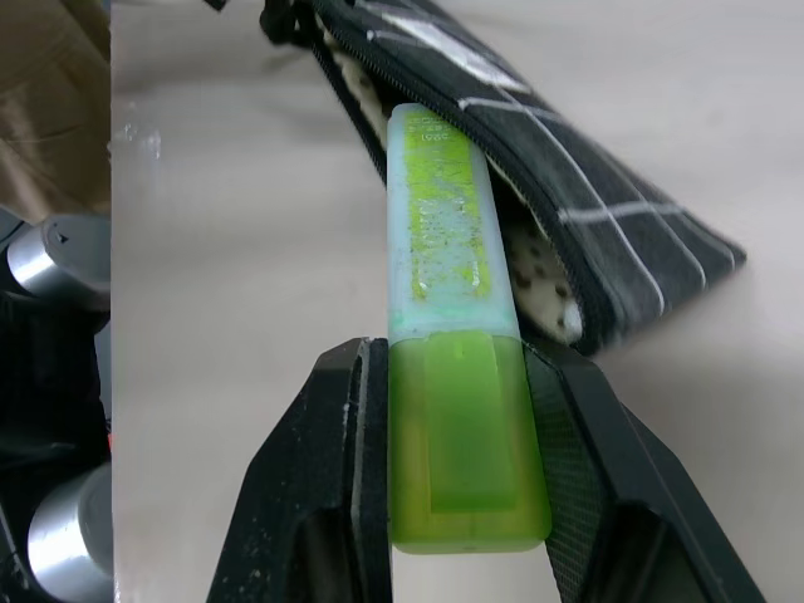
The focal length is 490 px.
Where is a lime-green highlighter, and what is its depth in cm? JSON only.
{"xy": [467, 476], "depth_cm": 7.3}
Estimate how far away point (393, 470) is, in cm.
7.5
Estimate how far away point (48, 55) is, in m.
0.528
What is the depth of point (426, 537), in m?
0.071
